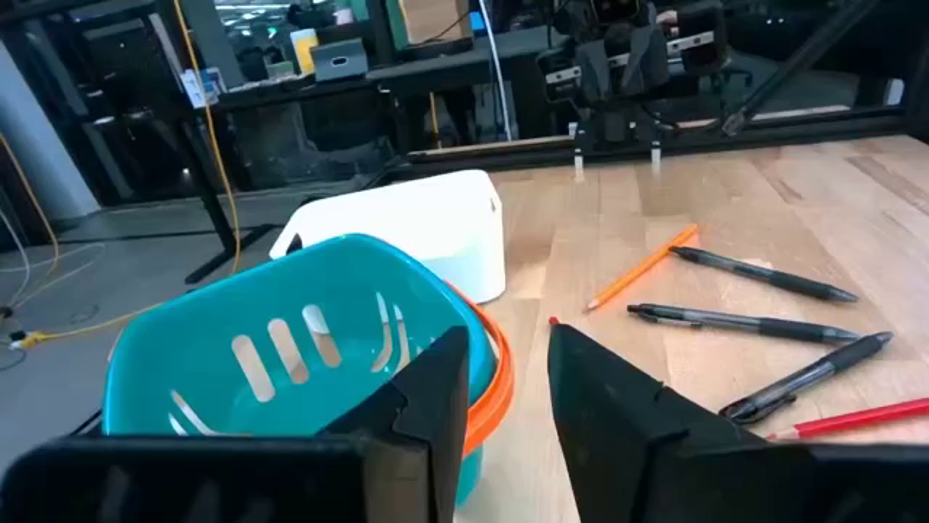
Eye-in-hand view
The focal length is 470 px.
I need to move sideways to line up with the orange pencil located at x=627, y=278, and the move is 12.5 cm to the right.
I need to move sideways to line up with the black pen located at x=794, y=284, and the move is 23.4 cm to the right.
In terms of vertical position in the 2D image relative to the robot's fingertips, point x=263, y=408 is further down.
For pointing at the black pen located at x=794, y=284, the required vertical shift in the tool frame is down.
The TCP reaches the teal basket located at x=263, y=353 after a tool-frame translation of 16.5 cm to the left, 12.6 cm down and 21.1 cm forward.
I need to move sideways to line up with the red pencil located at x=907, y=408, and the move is 22.1 cm to the right.
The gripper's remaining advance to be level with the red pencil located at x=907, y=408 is 11.0 cm.
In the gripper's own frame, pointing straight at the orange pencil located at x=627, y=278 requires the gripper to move down.
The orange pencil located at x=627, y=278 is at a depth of 40.4 cm.
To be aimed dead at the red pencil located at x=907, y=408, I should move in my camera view down.
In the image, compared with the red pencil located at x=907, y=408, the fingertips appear higher.
